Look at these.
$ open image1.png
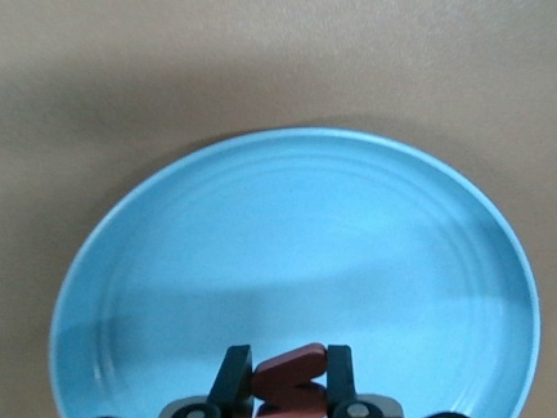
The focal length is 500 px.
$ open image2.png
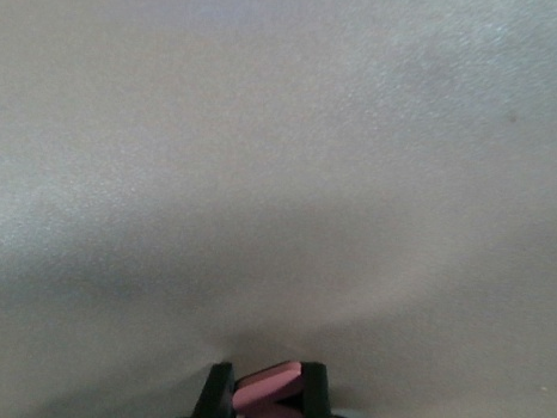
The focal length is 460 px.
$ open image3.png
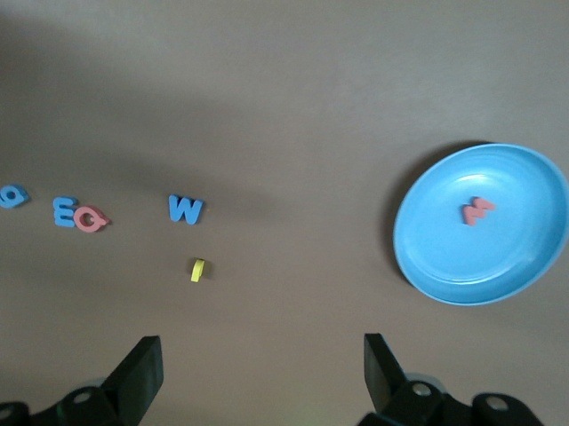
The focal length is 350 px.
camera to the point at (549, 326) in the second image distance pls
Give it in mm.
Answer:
That's 151 millimetres.
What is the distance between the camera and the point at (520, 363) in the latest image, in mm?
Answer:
I'd estimate 478 millimetres.
